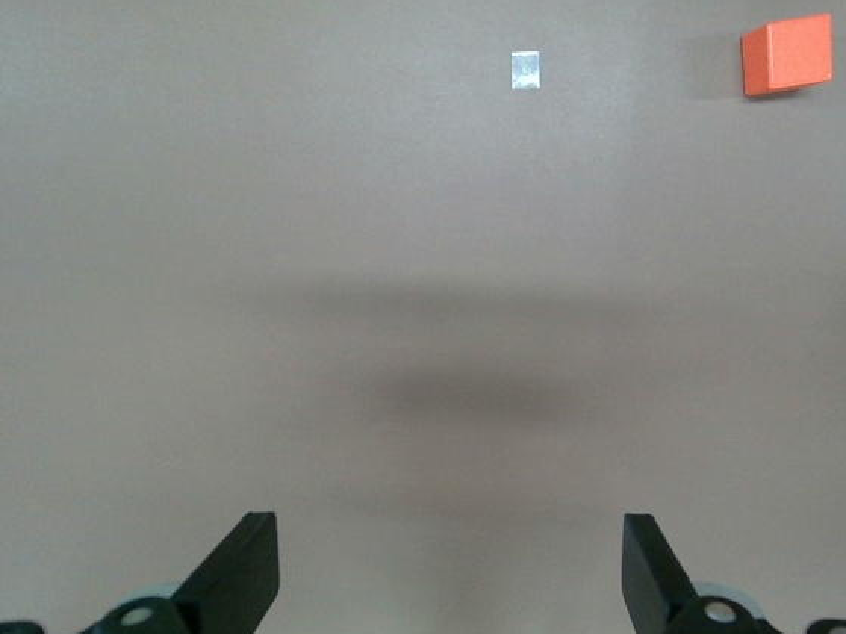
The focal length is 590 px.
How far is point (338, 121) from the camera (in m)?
0.501
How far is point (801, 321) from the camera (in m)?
0.547
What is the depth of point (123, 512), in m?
0.584
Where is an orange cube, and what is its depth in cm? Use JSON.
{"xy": [789, 56], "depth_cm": 45.2}
